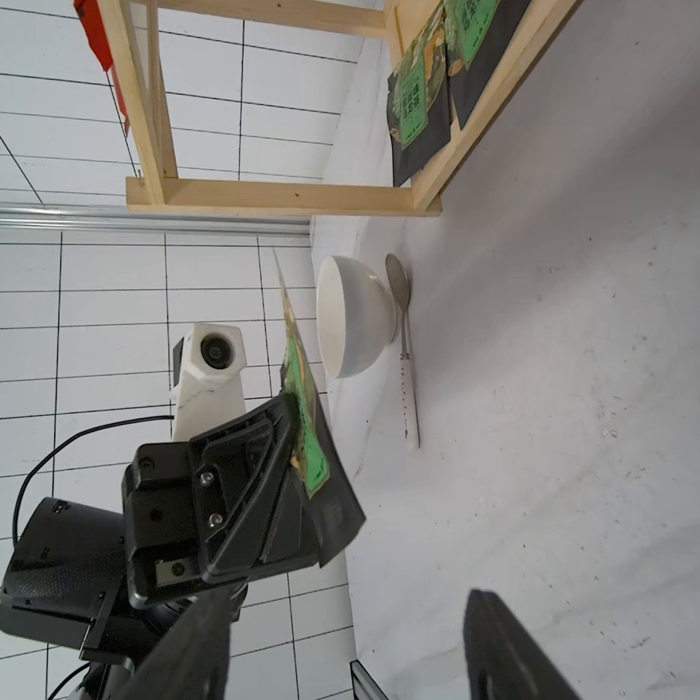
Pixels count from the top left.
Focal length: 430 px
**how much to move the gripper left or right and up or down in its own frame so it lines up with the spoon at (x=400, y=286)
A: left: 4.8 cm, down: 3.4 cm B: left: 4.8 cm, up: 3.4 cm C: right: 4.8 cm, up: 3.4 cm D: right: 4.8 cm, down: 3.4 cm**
D

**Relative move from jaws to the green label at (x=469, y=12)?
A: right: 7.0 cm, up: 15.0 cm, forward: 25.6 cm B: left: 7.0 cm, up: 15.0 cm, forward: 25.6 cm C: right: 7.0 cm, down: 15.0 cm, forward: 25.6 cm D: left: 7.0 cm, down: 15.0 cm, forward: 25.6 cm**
A

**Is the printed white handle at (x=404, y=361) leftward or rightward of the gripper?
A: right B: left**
A

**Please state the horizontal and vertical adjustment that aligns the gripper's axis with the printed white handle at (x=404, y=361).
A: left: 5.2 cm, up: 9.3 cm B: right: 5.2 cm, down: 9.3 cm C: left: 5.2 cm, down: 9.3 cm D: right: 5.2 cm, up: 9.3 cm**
B

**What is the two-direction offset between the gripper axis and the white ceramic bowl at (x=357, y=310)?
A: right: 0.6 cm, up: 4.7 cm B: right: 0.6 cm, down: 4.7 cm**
B

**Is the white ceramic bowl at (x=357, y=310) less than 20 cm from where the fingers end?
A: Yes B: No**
B

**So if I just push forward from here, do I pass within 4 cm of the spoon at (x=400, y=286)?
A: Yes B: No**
B

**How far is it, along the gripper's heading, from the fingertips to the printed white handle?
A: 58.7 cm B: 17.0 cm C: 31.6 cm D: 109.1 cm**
C

